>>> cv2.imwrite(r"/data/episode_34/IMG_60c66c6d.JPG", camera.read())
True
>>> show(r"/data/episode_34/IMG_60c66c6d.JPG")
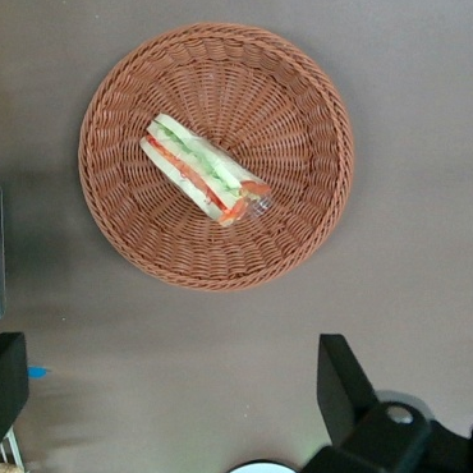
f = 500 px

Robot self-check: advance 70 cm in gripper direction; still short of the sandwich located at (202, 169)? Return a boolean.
False
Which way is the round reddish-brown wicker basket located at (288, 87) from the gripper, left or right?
right
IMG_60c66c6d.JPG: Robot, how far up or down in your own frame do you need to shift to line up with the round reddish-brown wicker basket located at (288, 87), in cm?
up 9.2
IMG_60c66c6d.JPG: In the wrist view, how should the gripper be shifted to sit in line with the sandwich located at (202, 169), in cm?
right 0.4 / up 1.1
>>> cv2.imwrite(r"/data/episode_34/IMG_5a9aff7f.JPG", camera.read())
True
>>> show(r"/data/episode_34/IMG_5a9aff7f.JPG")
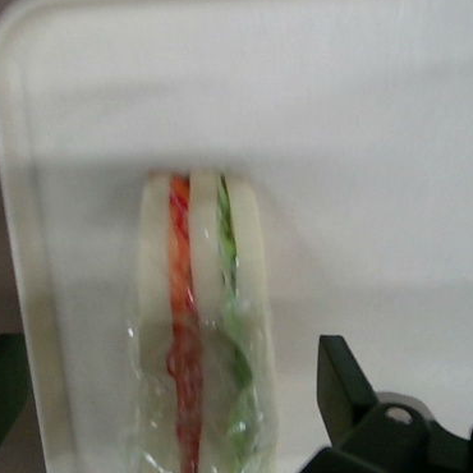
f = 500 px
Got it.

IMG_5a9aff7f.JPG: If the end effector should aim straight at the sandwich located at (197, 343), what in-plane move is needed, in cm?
right 0.7 / down 0.1
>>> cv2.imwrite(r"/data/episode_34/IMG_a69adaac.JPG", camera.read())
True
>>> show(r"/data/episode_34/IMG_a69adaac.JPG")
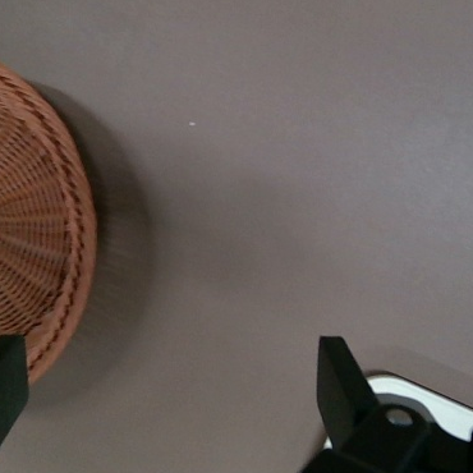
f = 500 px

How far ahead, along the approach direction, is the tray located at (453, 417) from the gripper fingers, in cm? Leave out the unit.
17.5
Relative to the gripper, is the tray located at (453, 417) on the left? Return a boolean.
False
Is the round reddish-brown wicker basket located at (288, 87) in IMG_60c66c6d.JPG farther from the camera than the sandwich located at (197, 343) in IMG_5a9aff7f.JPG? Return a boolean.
True
